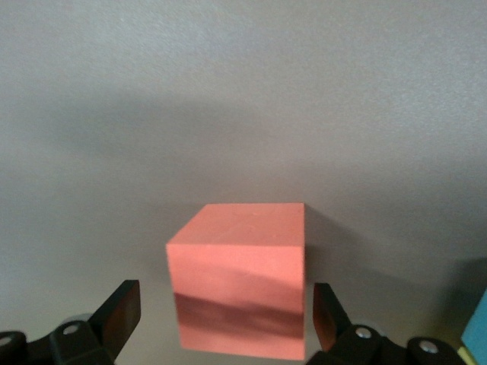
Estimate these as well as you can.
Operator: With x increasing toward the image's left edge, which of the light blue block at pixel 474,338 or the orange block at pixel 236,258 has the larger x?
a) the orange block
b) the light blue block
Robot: a
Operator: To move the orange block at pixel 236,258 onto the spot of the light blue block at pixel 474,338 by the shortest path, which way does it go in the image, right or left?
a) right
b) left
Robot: a
